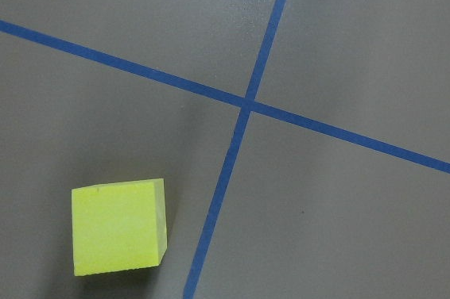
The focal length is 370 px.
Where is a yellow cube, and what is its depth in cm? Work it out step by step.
Location: (120, 226)
Edge pixels: (114, 183), (123, 271)
Span in the image = sqrt((123 - 114)**2 + (271 - 183)**2) = 88 px
Real span ~ 6.4 cm
Depth = focal length * real span / span in the image = 370 * 6.4 / 88 = 26.9 cm
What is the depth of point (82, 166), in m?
0.329
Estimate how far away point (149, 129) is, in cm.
34.1
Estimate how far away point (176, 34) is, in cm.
35.6
